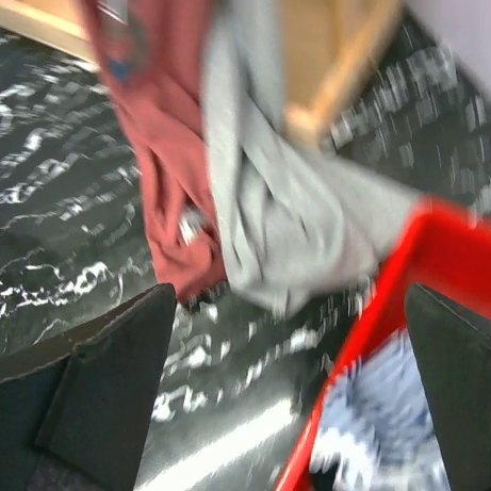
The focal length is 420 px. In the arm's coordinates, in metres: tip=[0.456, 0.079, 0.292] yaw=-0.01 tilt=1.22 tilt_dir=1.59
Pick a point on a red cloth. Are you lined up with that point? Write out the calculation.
Red cloth: pixel (160, 44)
Where the gripper would land if it went straight down: (317, 355)
Gap right in the image ≈ -0.135 m
Gap up in the image ≈ 0.272 m
Image right, in the arm's axes = (cos(yaw), sin(yaw)) = (cos(-0.01), sin(-0.01)) = (1.000, -0.010)
Image up, in the arm's axes = (-sin(yaw), cos(yaw)) = (0.010, 1.000)
Move = gap right × image right + gap up × image up = -0.135 × (1.000, -0.010) + 0.272 × (0.010, 1.000) = (-0.132, 0.273) m
Goal = tip + move = (0.456, 0.079) + (-0.132, 0.273) = (0.324, 0.352) m
Distance to move = √((-0.132)² + 0.273²) = 0.303 m
Lined up (within 0.02 m)? 0.303 ≥ 0.02, so no
